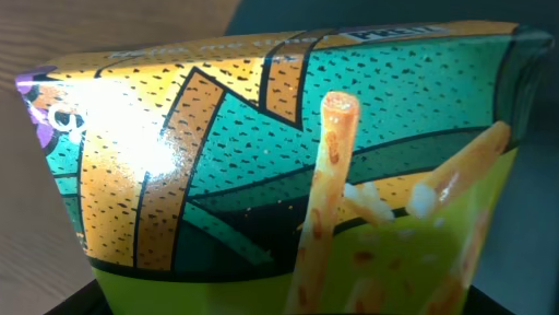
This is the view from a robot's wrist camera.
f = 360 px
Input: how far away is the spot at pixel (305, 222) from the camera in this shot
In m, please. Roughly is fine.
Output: The camera is 0.06 metres from the spot at pixel (305, 222).
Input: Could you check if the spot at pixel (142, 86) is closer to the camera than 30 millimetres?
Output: no
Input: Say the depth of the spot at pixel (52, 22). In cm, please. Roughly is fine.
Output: Roughly 34 centimetres.
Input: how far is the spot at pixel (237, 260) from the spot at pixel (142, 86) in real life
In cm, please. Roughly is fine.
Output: The distance is about 3 centimetres.
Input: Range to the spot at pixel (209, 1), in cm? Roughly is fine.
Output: Close to 28 centimetres.
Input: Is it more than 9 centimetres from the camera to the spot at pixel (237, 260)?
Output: no
